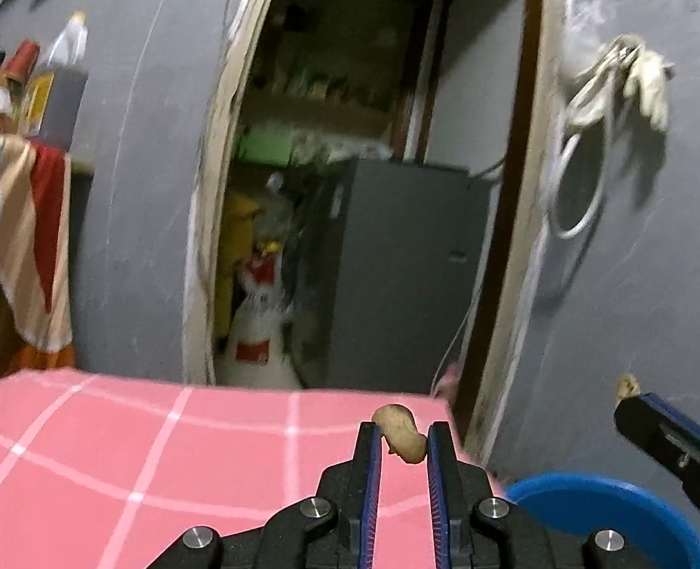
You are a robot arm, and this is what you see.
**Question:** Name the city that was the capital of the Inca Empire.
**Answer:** Cusco

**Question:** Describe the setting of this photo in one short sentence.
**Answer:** It is a worn indoor room with grey walls and an open doorway into a cluttered space.

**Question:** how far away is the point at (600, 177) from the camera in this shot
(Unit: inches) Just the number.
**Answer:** 27.3

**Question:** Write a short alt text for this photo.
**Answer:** Gripper holding a small tan object indoors

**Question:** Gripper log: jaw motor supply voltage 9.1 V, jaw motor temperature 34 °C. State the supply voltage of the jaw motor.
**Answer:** 9.1 V

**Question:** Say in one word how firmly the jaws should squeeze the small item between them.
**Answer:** Gently

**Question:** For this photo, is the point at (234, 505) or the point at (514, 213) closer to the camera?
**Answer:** point at (234, 505)

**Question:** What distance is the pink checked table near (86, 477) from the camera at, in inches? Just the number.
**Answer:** 7.4

